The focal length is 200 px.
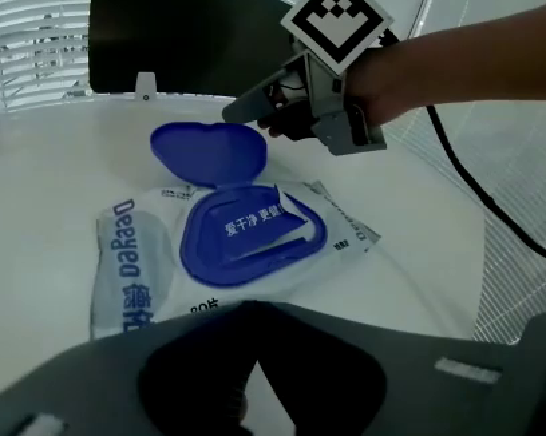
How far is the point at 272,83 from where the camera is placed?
0.16m

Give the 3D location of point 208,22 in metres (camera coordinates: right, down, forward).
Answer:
(-0.111, -0.354, 0.260)

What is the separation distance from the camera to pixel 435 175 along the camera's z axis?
581 millimetres

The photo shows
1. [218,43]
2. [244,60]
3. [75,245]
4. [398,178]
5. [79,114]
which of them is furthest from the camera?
[398,178]

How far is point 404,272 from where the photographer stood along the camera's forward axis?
9.33 inches

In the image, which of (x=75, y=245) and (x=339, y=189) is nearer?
(x=75, y=245)

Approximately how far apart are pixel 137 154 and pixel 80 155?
67 mm

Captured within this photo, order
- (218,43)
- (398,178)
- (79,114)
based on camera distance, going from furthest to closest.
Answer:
(398,178) → (218,43) → (79,114)

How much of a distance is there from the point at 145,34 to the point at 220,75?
0.17 m

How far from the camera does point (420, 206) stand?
0.38 metres

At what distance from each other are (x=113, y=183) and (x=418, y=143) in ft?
2.93

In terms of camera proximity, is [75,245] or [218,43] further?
[218,43]

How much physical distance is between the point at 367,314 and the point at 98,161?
1.051 feet

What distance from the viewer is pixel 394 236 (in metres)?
0.28

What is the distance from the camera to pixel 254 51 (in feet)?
1.14

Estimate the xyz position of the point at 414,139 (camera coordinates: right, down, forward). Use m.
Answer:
(0.540, -0.288, 0.656)

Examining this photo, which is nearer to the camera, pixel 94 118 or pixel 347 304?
pixel 347 304

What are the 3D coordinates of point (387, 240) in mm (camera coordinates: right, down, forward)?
(159, 32, 264)

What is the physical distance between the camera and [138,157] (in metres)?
0.20

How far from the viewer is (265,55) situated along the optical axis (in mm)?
365

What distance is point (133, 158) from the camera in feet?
0.63

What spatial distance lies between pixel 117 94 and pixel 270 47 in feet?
1.08

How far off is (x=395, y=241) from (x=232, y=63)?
1.451ft
